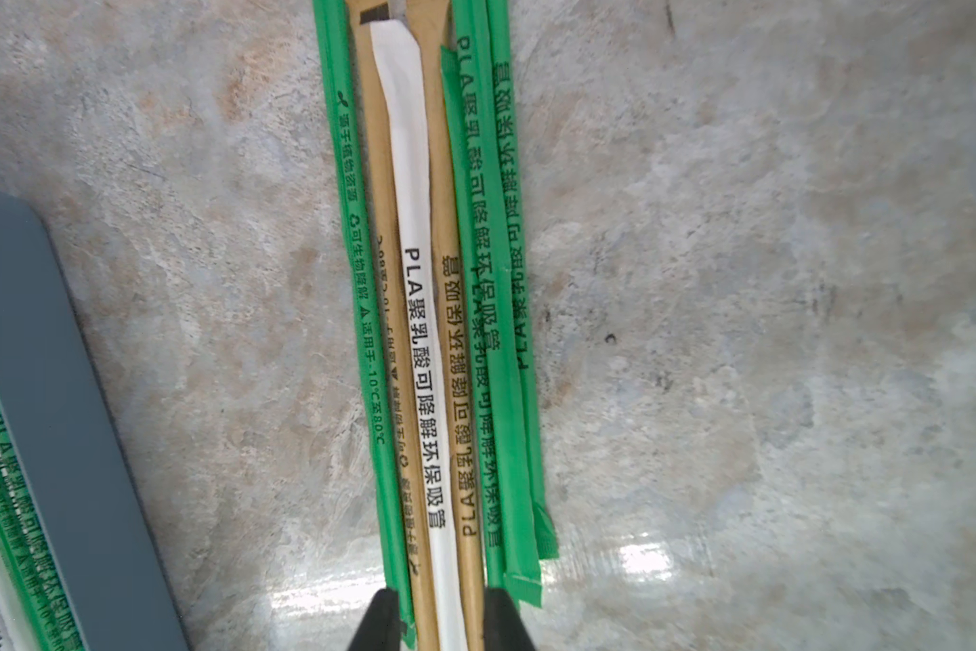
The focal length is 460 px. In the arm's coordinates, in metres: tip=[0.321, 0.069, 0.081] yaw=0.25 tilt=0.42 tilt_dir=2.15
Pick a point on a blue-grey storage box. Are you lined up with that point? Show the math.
Blue-grey storage box: at (101, 558)
Where the gripper would land: (488, 498)
Offset right in the picture ≈ -0.132 m
Offset up in the picture ≈ -0.020 m
Picture right, in the arm's axes = (cos(yaw), sin(yaw)) = (cos(0.25), sin(0.25)) = (0.969, 0.247)
Picture up, in the arm's axes = (-sin(yaw), cos(yaw)) = (-0.247, 0.969)
Move = offset right × picture right + offset up × picture up = -0.132 × (0.969, 0.247) + (-0.020) × (-0.247, 0.969) = (-0.123, -0.052) m
Target = tip + move = (0.321, 0.069) + (-0.123, -0.052) = (0.198, 0.017) m
Distance to move = √((-0.123)² + (-0.052)²) = 0.134 m
Lined up (within 0.02 m)? 0.134 ≥ 0.02, so no
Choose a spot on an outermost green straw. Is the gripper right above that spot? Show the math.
Outermost green straw: at (544, 530)
Where the gripper would land: (488, 498)
Offset right in the picture ≈ 0.019 m
Offset up in the picture ≈ -0.011 m
Picture right, in the arm's axes = (cos(yaw), sin(yaw)) = (cos(0.25), sin(0.25)) = (0.969, 0.247)
Picture up, in the arm's axes = (-sin(yaw), cos(yaw)) = (-0.247, 0.969)
Move = offset right × picture right + offset up × picture up = 0.019 × (0.969, 0.247) + (-0.011) × (-0.247, 0.969) = (0.021, -0.006) m
Target = tip + move = (0.321, 0.069) + (0.021, -0.006) = (0.342, 0.063) m
Distance to move = √(0.021² + (-0.006)²) = 0.022 m
Lined up (within 0.02 m)? 0.022 ≥ 0.02, so no
